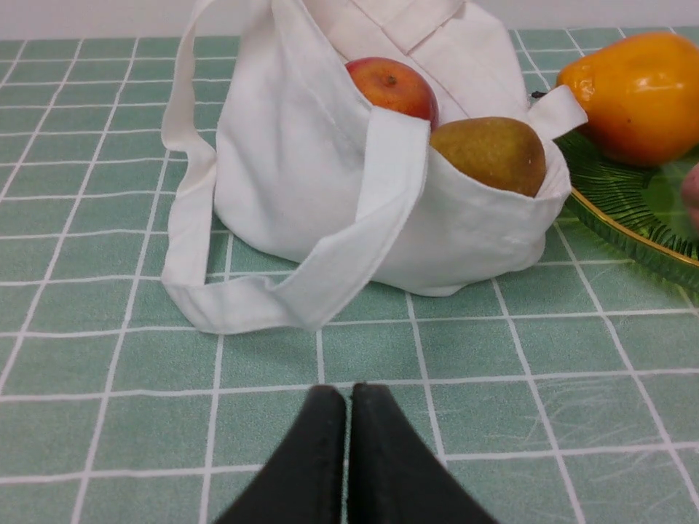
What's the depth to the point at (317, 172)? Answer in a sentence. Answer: From where the picture was taken, the point at (317, 172) is about 0.311m away.
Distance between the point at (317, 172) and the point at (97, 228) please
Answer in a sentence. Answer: In the real scene, the point at (317, 172) and the point at (97, 228) are separated by 0.145m, point to point.
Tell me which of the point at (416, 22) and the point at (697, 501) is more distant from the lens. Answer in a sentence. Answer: In this photo, of the point at (416, 22) and the point at (697, 501), the more distant one is the point at (416, 22).
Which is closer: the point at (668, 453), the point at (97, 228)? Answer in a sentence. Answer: Between the point at (668, 453) and the point at (97, 228), the one that comes first in depth is the point at (668, 453).
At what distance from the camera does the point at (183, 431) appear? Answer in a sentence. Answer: The depth of the point at (183, 431) is 0.275m.
